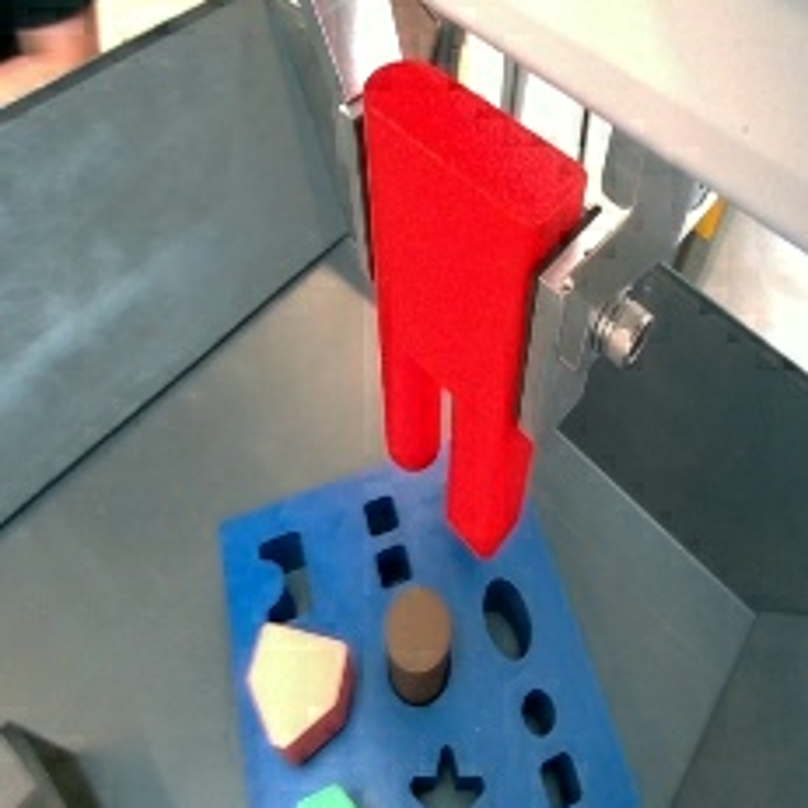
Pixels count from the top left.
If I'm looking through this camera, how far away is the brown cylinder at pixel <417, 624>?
32.8 centimetres.
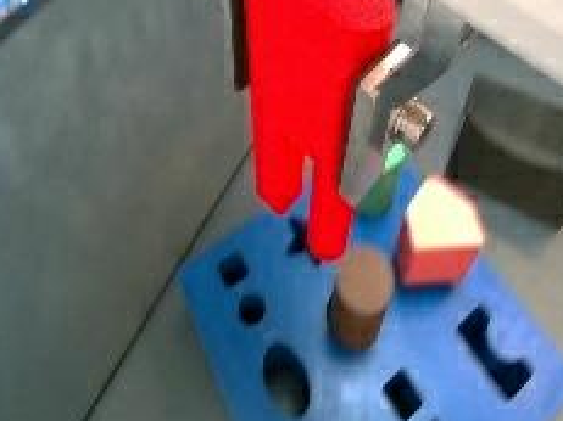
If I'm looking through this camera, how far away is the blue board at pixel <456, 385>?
27.9 centimetres.
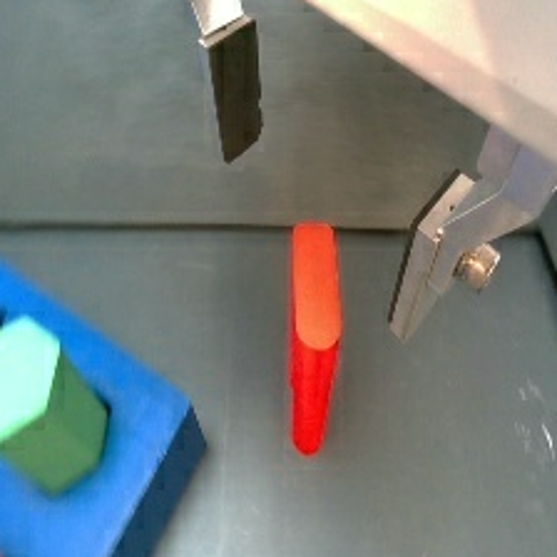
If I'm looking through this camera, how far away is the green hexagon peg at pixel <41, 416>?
14.7 centimetres.
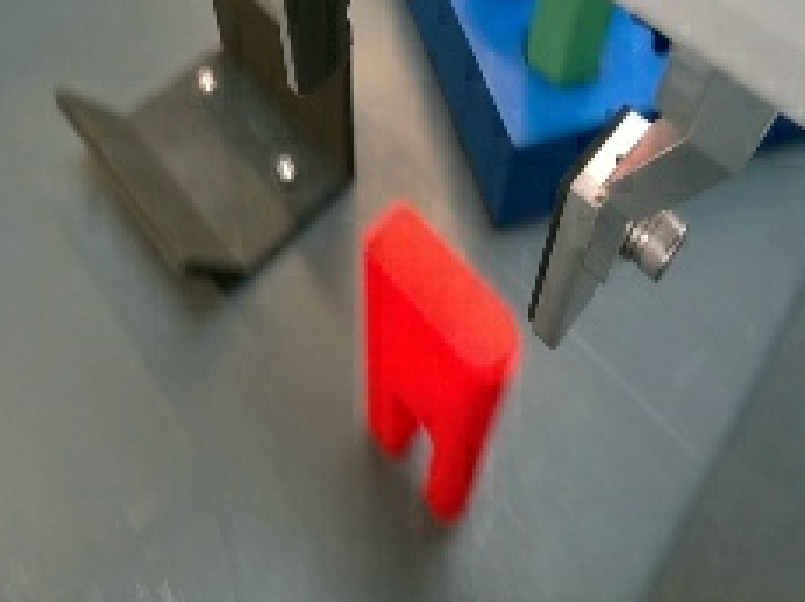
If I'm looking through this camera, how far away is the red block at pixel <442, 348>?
15.7 centimetres.
